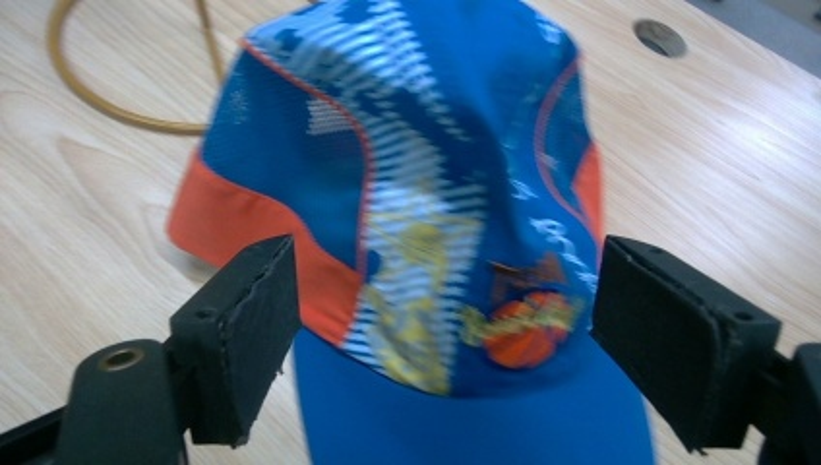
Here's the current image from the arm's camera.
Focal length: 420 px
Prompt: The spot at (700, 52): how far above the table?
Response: 0.0 centimeters.

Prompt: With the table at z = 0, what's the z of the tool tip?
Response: 8.4 centimeters.

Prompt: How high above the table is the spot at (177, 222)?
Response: 2.6 centimeters.

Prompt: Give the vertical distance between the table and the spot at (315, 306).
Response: 2.0 centimeters.

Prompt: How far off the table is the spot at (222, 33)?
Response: 0.0 centimeters.

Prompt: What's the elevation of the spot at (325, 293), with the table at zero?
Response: 2.6 centimeters.

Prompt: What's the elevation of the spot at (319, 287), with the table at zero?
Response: 2.6 centimeters.

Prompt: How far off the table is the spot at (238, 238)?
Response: 2.3 centimeters.

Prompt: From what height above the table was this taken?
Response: 18.3 centimeters.

